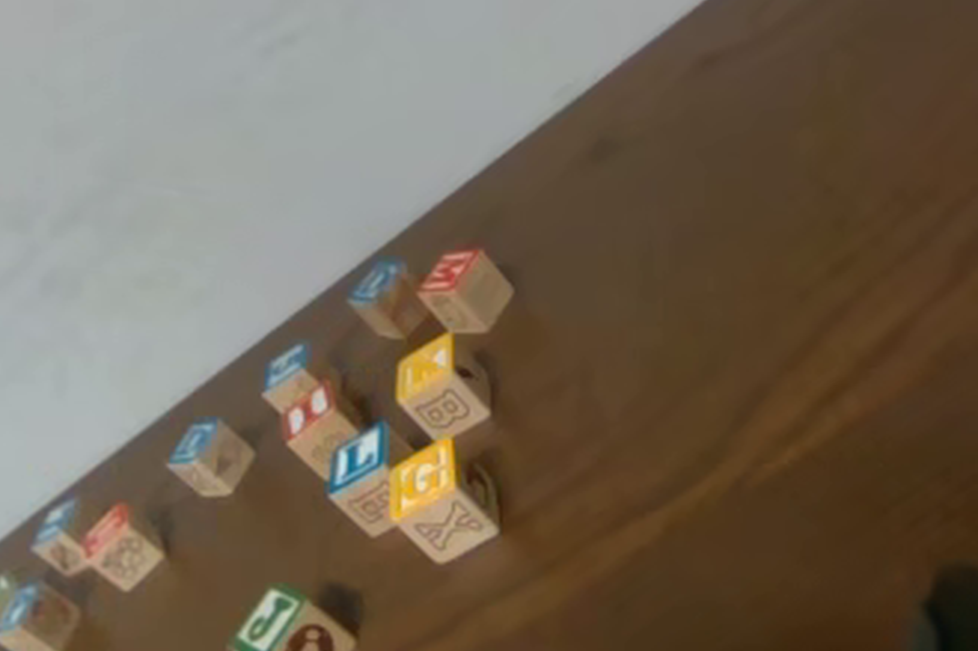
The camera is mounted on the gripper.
With the gripper opened to 2cm, will the pale block seen at (444, 390) fit between the fingers? Write 1 for yes and 0 for no.
0
How far back from the lens is the pale block seen at (444, 390)?
roughly 41.5cm
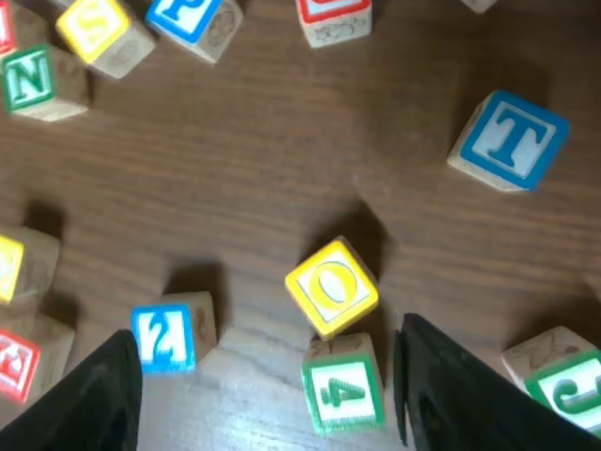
How far back from the lens is the yellow block seen at (333, 290)?
roughly 19.0cm
